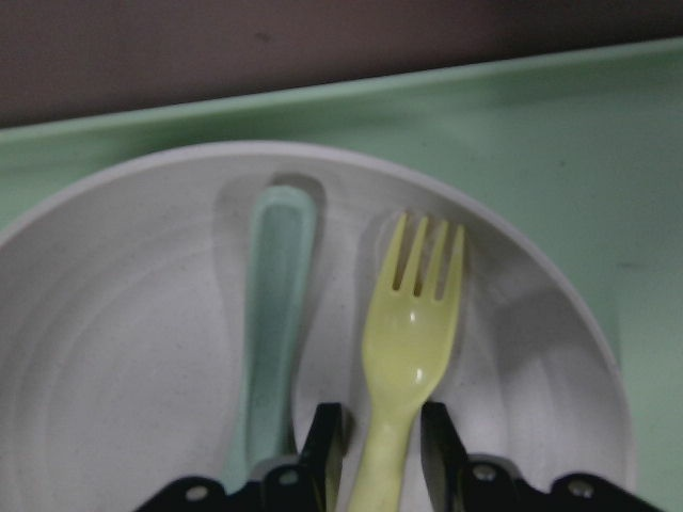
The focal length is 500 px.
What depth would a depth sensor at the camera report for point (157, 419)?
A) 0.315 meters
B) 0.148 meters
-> B
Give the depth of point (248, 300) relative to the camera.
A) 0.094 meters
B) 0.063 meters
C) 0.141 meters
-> C
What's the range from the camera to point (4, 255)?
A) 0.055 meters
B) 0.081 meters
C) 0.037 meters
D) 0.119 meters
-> D
